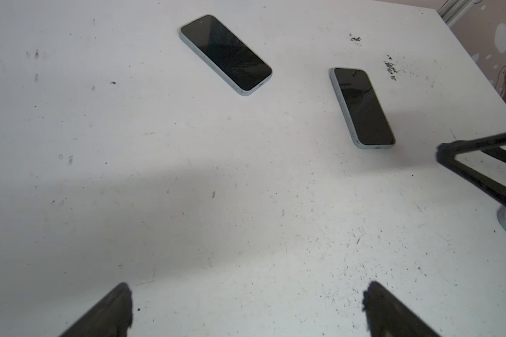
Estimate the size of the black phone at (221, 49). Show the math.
True span ≈ 14.9 cm
Opposite edges: (191, 21), (260, 85)
Apparent span = sqrt((260 - 191)^2 + (85 - 21)^2) = 94 px
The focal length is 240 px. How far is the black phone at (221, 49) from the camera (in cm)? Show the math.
Distance from the camera = focal length * true span / apparent span = 240 * 14.9 / 94 = 38.0 cm
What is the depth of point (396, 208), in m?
0.331
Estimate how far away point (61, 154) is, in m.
0.257
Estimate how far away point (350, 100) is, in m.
0.391
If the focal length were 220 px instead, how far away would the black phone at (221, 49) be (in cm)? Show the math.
Distance from the camera = focal length * true span / apparent span = 220 * 14.9 / 94 = 34.9 cm
